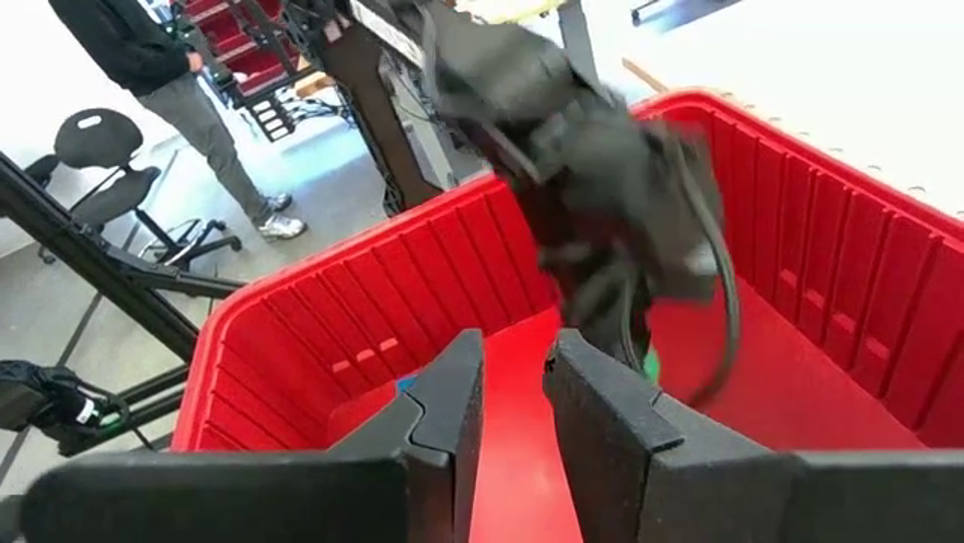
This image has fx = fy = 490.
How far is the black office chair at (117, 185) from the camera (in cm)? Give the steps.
Real size ≈ 103.9 cm
Edges: (62, 124), (188, 263)
Size in the image = sqrt((188 - 62)^2 + (263 - 124)^2) = 188 px
Depth = focal length * real size / size in the image = 490 * 103.9 / 188 = 270.8 cm
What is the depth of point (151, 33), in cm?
204.1
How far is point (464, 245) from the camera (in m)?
0.48
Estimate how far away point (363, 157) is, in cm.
313.2
